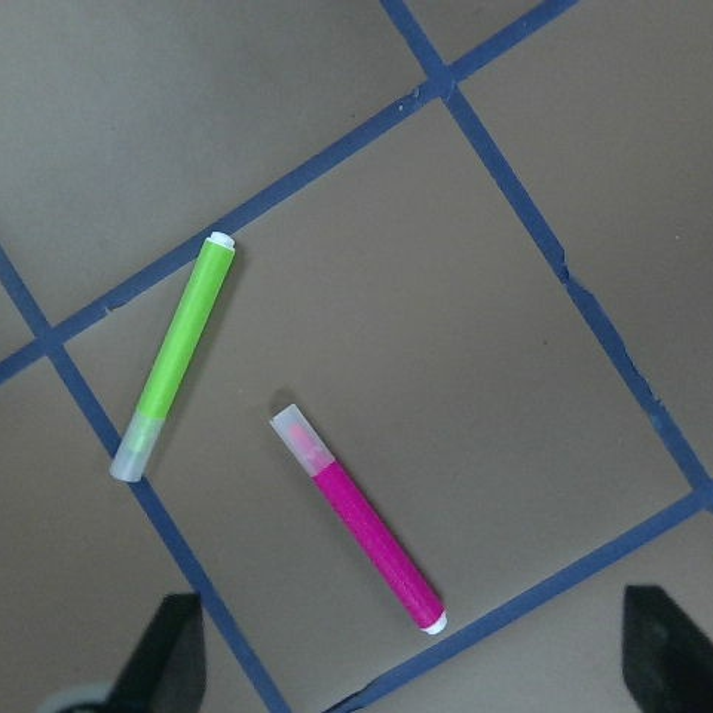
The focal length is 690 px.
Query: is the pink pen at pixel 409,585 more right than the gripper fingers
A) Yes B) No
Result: A)
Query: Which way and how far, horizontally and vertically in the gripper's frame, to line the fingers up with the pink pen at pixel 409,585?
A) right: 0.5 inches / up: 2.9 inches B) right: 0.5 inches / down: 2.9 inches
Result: B)
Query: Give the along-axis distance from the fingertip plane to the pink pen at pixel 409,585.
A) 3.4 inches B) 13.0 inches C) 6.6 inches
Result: C)
